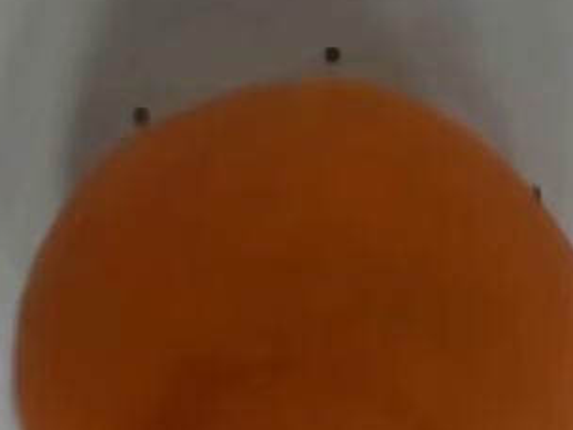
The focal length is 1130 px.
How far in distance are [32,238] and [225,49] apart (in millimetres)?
48

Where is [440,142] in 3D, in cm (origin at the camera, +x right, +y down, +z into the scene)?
(2.2, -1.0, 16.3)

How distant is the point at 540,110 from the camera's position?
0.195m

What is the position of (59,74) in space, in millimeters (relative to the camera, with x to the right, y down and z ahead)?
(-39, -24, 194)

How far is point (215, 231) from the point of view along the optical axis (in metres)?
0.147

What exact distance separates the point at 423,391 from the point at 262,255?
26 millimetres

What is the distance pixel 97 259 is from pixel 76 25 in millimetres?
57

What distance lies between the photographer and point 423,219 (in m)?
0.151

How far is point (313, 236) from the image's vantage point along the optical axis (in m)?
0.146

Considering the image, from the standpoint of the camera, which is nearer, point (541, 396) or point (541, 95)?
point (541, 396)

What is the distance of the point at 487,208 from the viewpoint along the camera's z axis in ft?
0.516

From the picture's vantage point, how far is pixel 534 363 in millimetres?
152

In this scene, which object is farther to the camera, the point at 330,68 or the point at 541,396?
the point at 330,68

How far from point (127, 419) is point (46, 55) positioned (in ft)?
0.253

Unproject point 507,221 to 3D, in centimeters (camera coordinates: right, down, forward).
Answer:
(3.1, 0.1, 15.9)

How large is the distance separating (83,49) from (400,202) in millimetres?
70

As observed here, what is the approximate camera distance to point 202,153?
0.156m

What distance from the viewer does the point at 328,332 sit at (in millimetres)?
140

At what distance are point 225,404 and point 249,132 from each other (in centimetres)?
4.0

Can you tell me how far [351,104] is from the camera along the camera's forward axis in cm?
16.3
